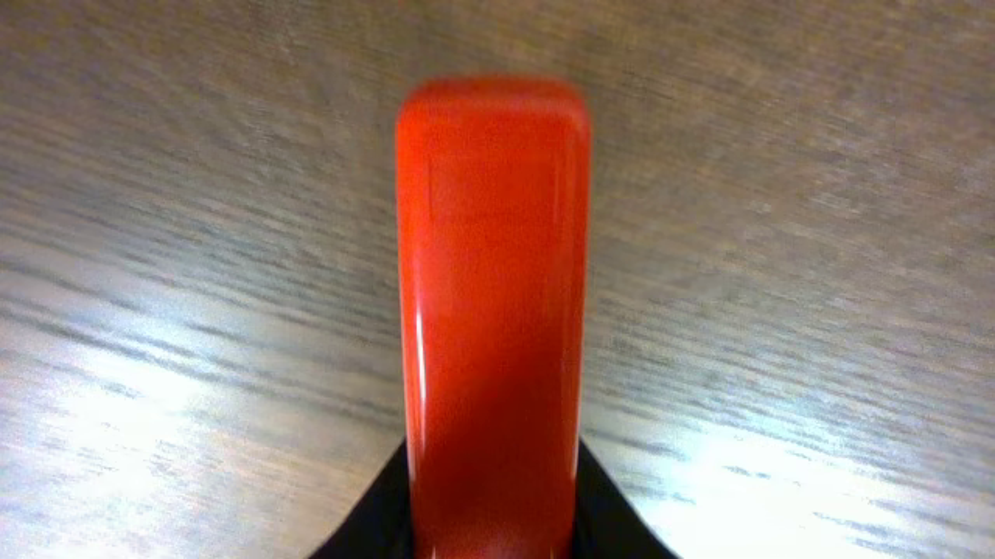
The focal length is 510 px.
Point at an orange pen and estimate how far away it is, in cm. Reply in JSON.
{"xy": [492, 131], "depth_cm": 5.3}
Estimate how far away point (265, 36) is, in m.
0.09
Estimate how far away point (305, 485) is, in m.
0.12
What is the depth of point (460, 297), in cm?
5.7
